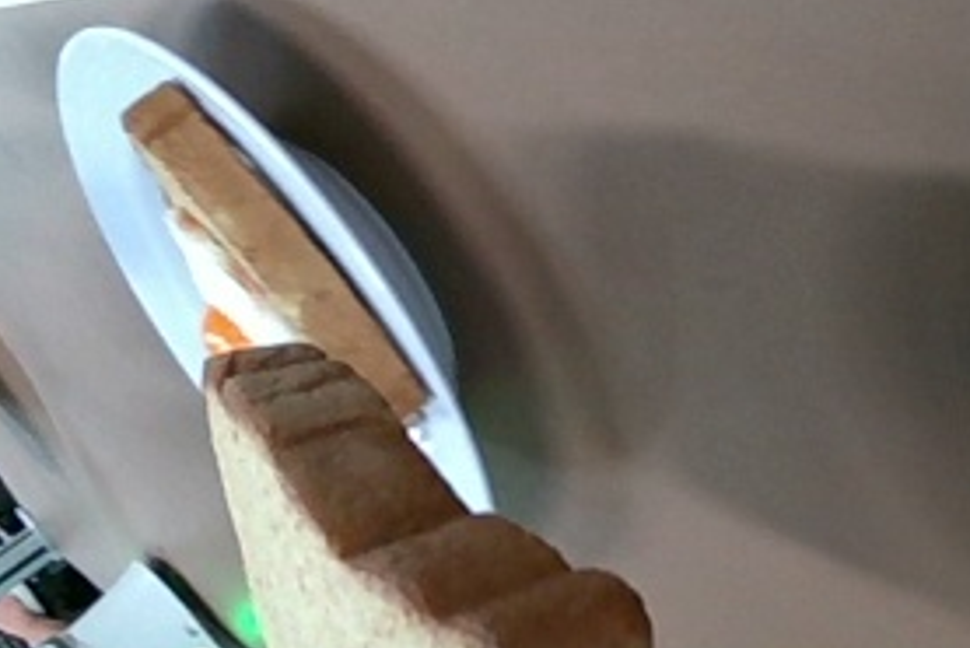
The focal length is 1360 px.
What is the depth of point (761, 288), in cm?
29.7
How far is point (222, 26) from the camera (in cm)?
41.3
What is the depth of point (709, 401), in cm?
34.0
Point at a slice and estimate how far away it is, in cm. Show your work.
Pixel: (229, 204)
Edges: (138, 105), (404, 416)
Span in pixels = √((404 − 138)² + (416 − 105)²) = 409 px
Physical span ≈ 11.2 cm
Distance from the camera = focal length × physical span ÷ span in pixels = 1360 × 11.2 ÷ 409 = 37.2 cm
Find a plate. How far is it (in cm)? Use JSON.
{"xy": [110, 64], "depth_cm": 40.8}
